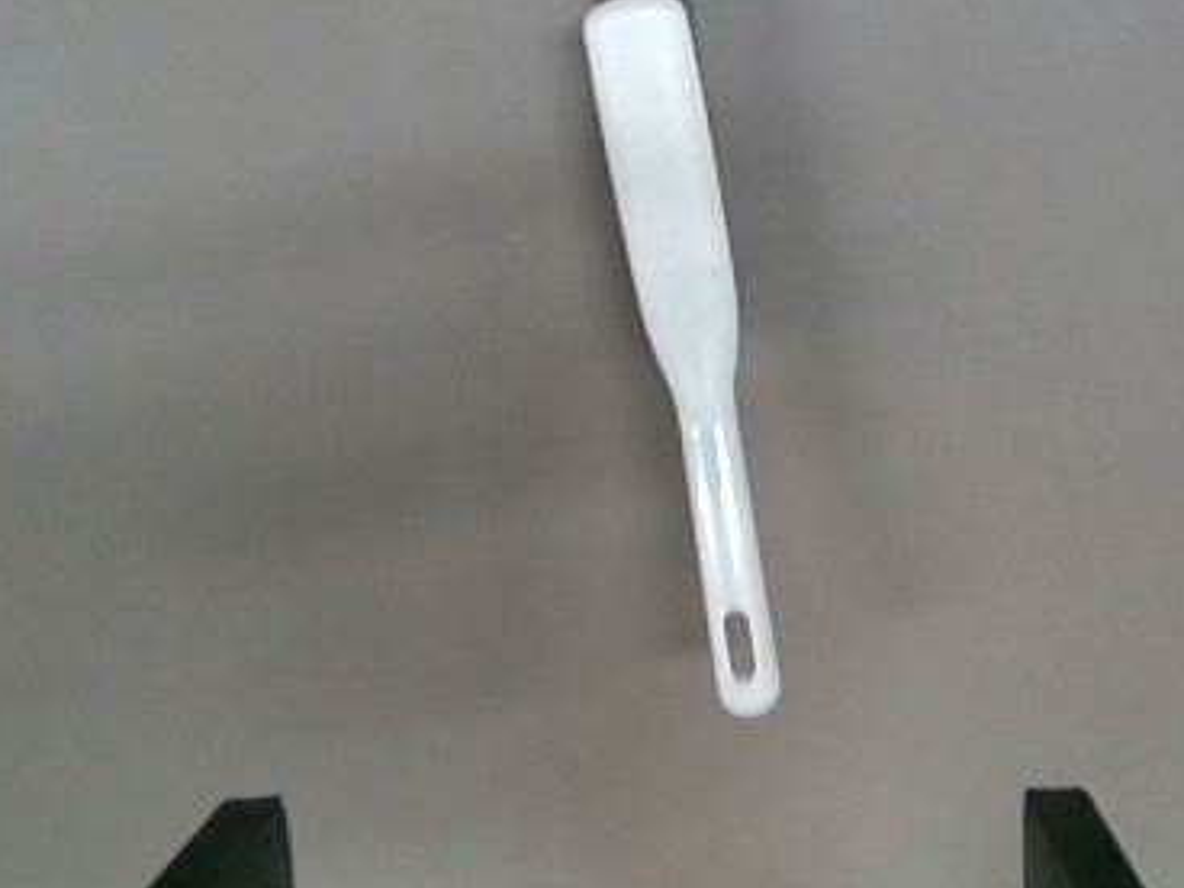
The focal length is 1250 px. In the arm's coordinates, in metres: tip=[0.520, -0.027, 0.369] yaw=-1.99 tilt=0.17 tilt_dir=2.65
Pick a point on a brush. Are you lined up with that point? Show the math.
Brush: pixel (670, 226)
Where the gripper would land: (715, 268)
Gap right in the picture: about -0.017 m
Gap up in the picture: about 0.018 m
Picture right, in the arm's axes = (cos(yaw), sin(yaw)) = (cos(-1.99), sin(-1.99)) = (-0.407, -0.913)
Picture up, in the arm's axes = (-sin(yaw), cos(yaw)) = (0.913, -0.407)
Move = gap right * picture right + gap up * picture up = -0.017 * (-0.407, -0.913) + 0.018 * (0.913, -0.407) = (0.023, 0.008) m
Goal = tip + move = (0.520, -0.027) + (0.023, 0.008) = (0.543, -0.019) m
Length of the move = sqrt(0.023^2 + 0.008^2) = 0.024 m
Lined up (within 0.02 m)? 0.024 >= 0.02, so no
